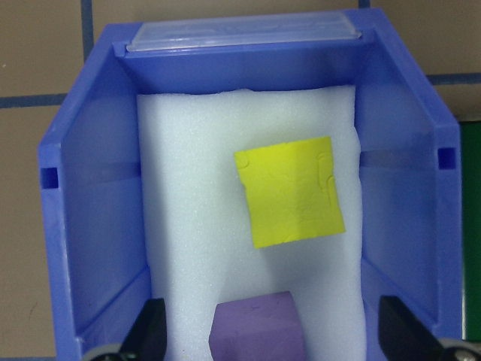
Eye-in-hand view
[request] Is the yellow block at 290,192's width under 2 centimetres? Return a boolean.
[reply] False
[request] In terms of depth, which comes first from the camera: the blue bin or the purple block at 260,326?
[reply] The blue bin
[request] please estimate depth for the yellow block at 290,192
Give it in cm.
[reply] 21.4 centimetres
